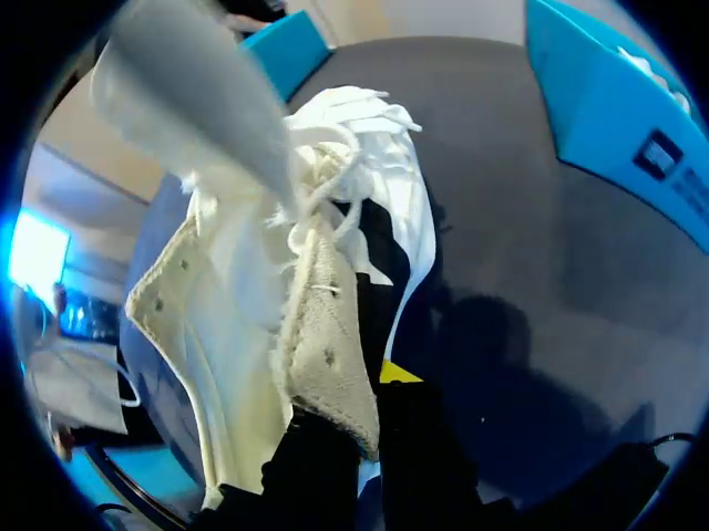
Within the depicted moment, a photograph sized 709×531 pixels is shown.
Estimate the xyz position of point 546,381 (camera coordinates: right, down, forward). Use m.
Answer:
(0.133, 0.082, 0.124)

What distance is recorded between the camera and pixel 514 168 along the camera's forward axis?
0.169m

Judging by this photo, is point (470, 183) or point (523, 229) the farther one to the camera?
point (470, 183)

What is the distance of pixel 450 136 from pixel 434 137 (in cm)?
1.6

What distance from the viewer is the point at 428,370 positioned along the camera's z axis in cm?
15.7

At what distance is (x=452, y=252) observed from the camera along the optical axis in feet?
0.565

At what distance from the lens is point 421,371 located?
15.9cm

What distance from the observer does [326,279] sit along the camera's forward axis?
0.075 m

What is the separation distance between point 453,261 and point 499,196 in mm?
72

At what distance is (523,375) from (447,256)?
111 millimetres

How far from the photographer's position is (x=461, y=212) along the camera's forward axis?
17.7cm

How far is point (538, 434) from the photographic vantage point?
4.45 inches

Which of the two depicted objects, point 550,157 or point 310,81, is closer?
point 550,157

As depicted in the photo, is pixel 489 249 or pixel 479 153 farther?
pixel 479 153

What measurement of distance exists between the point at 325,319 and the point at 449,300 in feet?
0.394

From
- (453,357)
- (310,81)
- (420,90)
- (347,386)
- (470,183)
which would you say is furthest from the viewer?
(310,81)

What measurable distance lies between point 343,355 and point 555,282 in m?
0.168

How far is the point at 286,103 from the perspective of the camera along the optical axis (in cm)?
31.4

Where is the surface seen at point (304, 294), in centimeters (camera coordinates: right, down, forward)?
(-2.0, 0.7, 6.9)

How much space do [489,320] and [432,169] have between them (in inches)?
5.46

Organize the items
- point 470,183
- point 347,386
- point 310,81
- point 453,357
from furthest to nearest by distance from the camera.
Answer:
point 310,81, point 470,183, point 453,357, point 347,386

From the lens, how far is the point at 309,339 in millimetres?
64

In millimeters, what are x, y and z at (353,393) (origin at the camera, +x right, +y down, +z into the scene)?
(-5, 38, 65)
